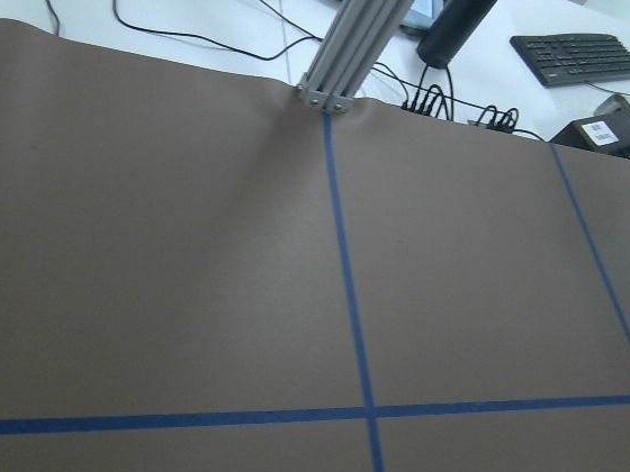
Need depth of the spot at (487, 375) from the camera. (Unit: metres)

Looks like 0.580m.

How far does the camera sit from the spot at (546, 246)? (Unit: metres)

Maybe 0.740m.

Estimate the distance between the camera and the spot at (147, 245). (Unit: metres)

0.484m.

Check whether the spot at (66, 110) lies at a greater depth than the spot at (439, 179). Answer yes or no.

no

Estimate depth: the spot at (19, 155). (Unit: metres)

Depth: 0.473m.

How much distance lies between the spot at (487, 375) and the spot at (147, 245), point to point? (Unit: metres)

It comes to 0.387m.

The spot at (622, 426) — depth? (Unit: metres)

It's about 0.632m away.

